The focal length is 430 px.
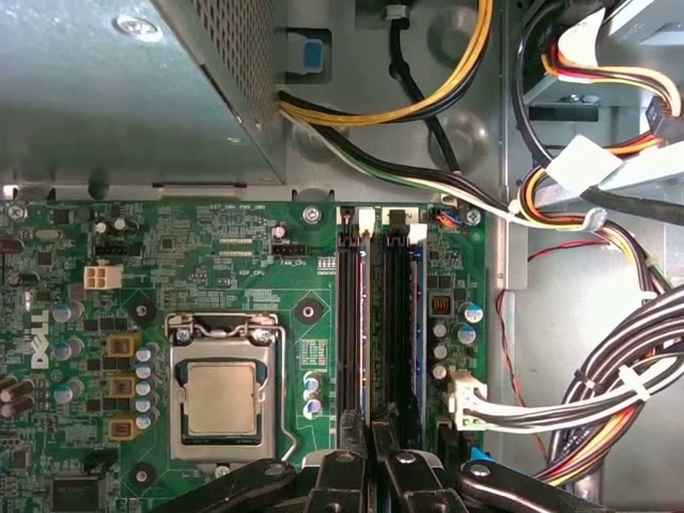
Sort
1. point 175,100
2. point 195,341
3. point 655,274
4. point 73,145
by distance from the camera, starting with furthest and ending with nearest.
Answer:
point 195,341 → point 655,274 → point 73,145 → point 175,100

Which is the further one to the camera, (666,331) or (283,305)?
(283,305)

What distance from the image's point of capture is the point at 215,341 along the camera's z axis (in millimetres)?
187

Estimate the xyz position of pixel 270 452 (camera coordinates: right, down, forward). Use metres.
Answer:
(-0.031, 0.084, 0.187)

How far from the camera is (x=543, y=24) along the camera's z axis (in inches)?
5.80

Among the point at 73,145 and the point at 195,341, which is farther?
the point at 195,341

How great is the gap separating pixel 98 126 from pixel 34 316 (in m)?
0.124

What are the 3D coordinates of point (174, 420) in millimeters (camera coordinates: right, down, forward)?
(-73, 70, 185)

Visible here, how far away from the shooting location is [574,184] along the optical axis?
0.129 m

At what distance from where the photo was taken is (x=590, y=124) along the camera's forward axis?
19.8 centimetres

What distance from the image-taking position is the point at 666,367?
136 millimetres

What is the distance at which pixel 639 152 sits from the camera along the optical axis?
131 millimetres

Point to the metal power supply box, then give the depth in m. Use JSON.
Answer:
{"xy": [108, 96], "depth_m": 0.090}

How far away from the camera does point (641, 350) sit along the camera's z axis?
13.9 cm

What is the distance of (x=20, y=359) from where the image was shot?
190 millimetres

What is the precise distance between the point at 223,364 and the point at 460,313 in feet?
0.352

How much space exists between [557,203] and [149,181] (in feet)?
0.566

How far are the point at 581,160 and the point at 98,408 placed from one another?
0.213 m
